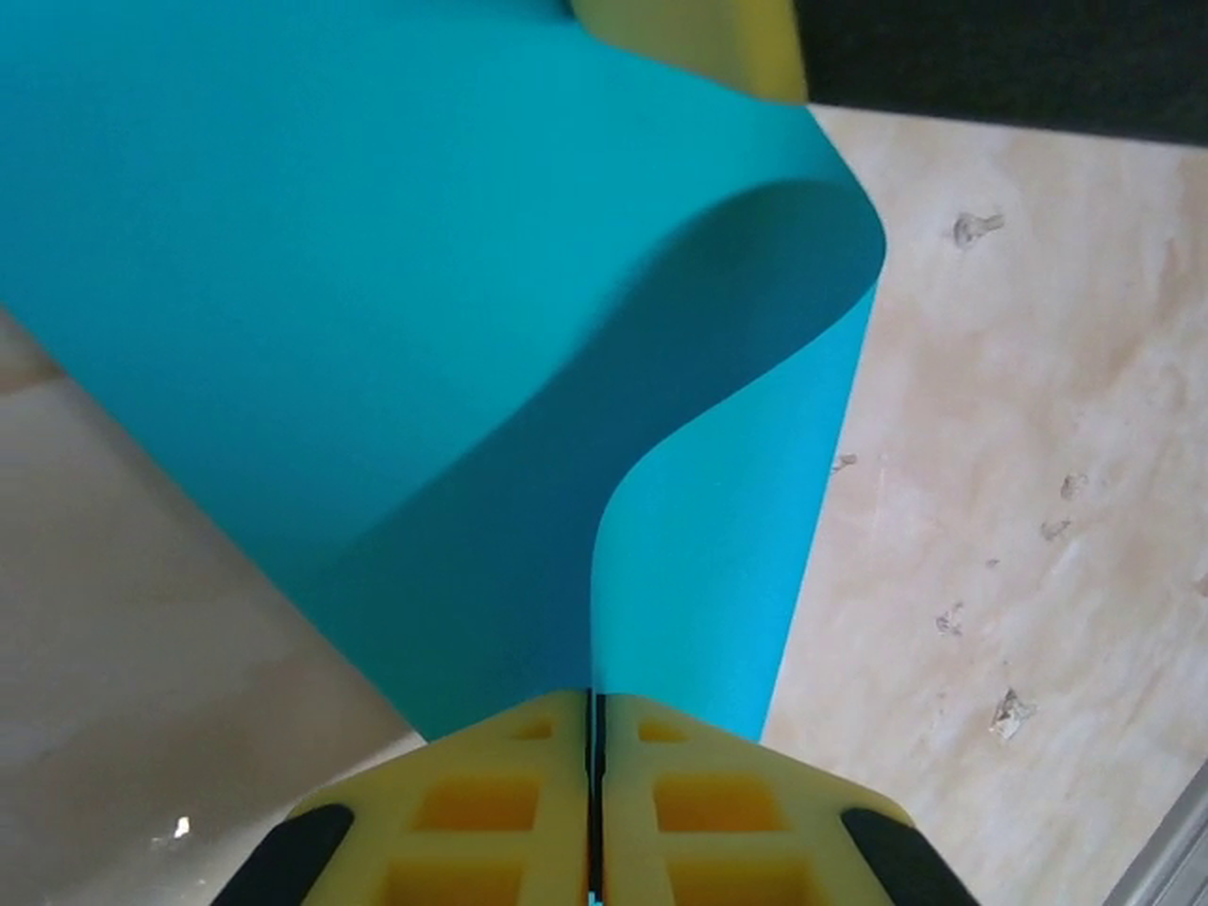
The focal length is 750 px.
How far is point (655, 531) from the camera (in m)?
0.101
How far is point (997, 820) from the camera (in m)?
0.182
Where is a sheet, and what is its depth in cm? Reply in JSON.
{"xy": [378, 321], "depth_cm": 8.2}
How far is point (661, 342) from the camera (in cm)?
9.8
